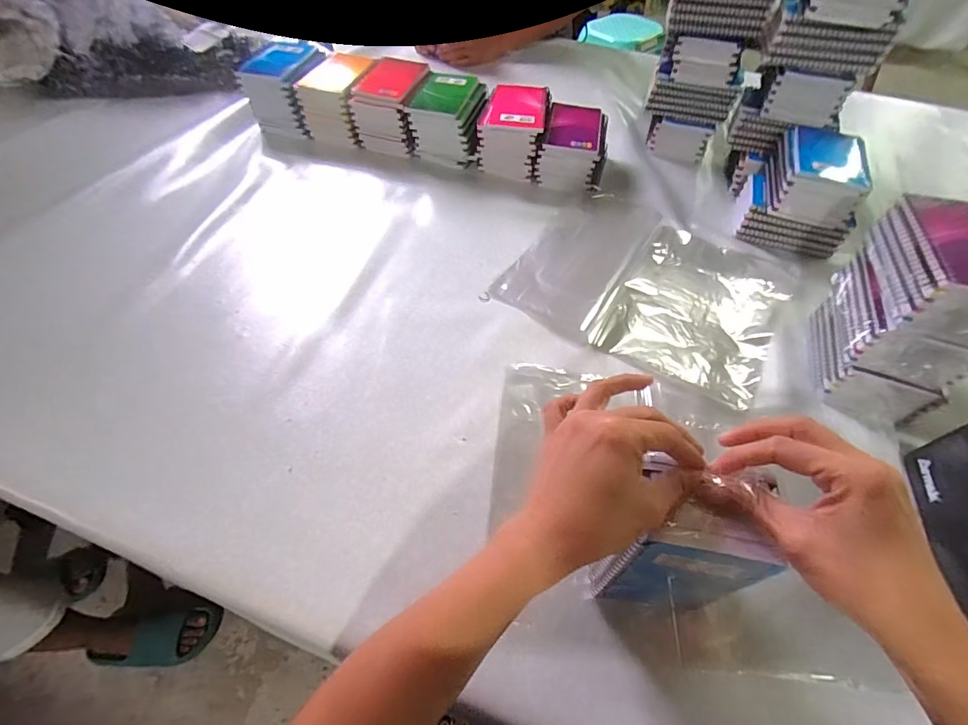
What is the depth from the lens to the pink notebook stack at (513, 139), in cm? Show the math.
Edges: (512, 84), (512, 180)
True size across the line of sight ≈ 15.3 cm
Apparent size = 180 − 84 = 96 px
Focal length ≈ 430 px
Distance = focal length × true size / apparent size = 430 × 15.3 / 96 = 68.5 cm
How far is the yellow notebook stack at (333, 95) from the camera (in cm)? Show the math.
Edges: (336, 53), (336, 147)
True size across the line of sight ≈ 16.0 cm
Apparent size = 147 − 53 = 94 px
Distance = focal length × true size / apparent size = 430 × 16.0 / 94 = 73.2 cm
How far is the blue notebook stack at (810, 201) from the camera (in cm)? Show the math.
Edges: (737, 193), (870, 192)
True size across the line of sight ≈ 18.5 cm
Apparent size = √((870 − 737)² + (193 − 192)²) = 133 px
Distance = focal length × true size / apparent size = 430 × 18.5 / 133 = 59.8 cm
